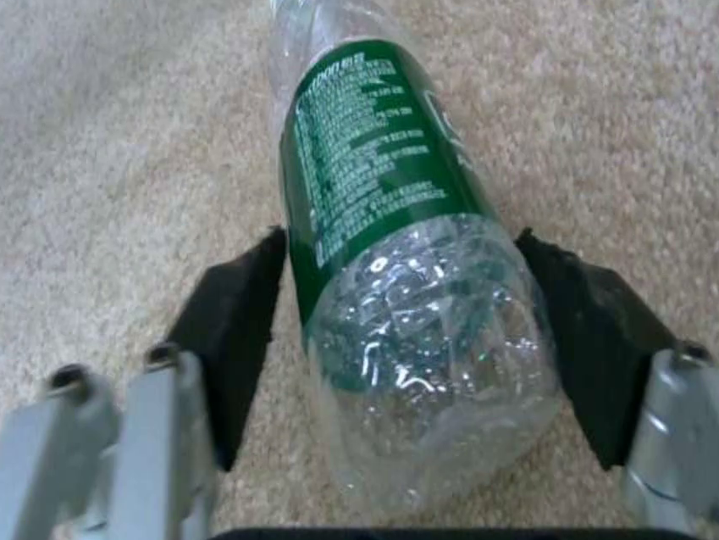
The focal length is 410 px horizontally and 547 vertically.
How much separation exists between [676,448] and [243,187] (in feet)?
0.574

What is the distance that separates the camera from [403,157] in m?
0.102

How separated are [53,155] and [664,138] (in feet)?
1.033

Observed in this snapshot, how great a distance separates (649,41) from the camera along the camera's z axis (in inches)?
6.17

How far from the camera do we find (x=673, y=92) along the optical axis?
147mm

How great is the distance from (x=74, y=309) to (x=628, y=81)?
0.258 meters

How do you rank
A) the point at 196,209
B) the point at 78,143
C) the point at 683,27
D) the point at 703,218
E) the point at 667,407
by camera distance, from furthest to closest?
the point at 78,143, the point at 196,209, the point at 683,27, the point at 703,218, the point at 667,407

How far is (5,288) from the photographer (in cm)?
22.4

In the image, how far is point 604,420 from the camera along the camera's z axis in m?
0.087

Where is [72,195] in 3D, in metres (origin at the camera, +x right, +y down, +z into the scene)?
(-0.161, -0.031, 0.234)

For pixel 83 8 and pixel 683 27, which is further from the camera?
pixel 83 8

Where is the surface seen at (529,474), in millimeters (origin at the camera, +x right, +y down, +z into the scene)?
(51, 46, 123)

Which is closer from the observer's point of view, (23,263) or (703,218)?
(703,218)

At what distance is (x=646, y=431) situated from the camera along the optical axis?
0.256 feet

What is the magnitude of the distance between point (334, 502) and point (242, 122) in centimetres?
14.5

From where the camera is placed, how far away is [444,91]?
0.587 feet

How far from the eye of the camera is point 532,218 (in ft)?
0.488

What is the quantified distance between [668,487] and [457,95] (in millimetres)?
134

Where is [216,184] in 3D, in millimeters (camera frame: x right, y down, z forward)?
(-70, -31, 202)

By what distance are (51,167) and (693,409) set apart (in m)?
0.309

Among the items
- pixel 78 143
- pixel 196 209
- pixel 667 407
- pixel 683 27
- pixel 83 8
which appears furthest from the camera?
pixel 83 8

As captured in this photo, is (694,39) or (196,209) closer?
(694,39)

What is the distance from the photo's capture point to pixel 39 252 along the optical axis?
22.6 cm
